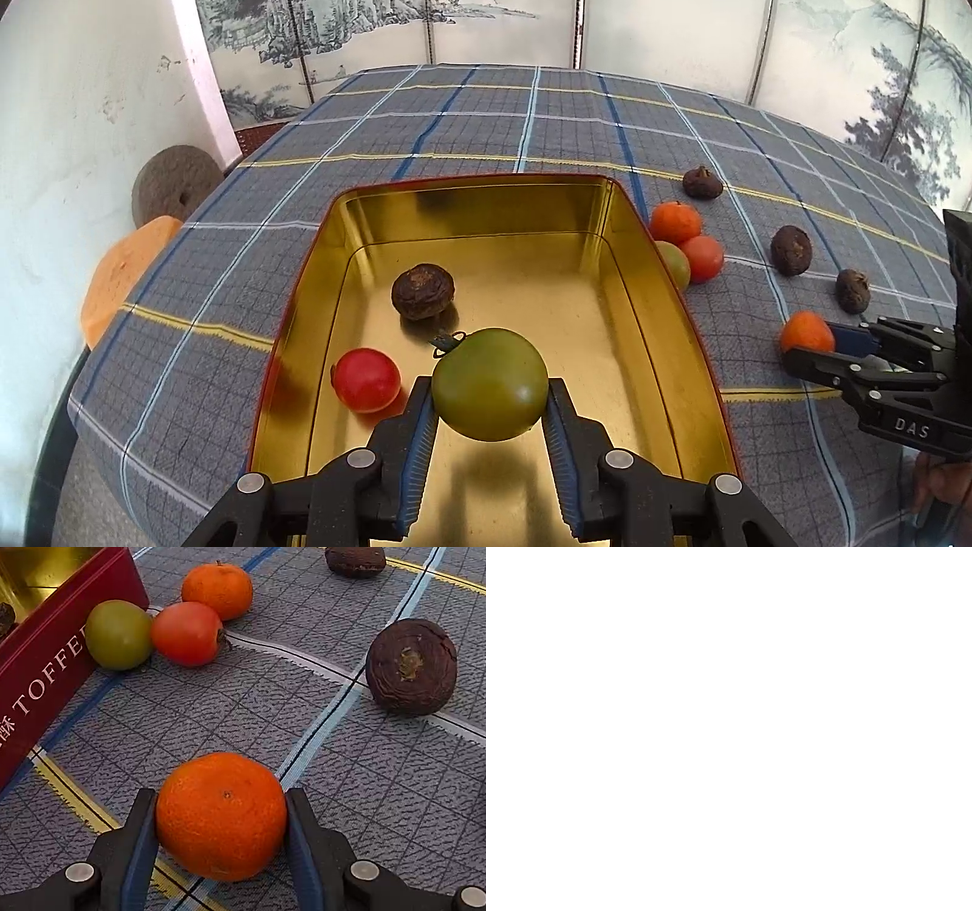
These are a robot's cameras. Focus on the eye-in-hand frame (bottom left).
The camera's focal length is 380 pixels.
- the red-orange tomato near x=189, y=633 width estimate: 33 millimeters
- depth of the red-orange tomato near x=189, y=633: 167 millimeters
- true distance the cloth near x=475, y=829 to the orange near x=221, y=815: 90 millimeters
